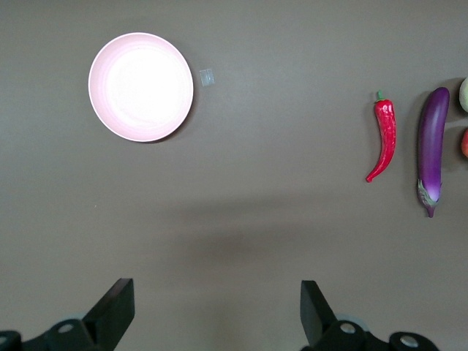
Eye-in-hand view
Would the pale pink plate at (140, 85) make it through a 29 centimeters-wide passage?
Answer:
yes
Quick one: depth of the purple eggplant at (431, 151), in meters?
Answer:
0.529 meters, roughly.
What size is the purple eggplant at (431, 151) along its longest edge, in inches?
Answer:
8.9 inches, roughly.
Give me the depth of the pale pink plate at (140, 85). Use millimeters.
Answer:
Looks like 541 millimeters.
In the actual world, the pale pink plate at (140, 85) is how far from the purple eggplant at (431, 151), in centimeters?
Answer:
That's roughly 56.6 centimeters.
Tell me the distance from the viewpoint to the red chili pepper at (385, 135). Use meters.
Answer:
I'd say 0.541 meters.
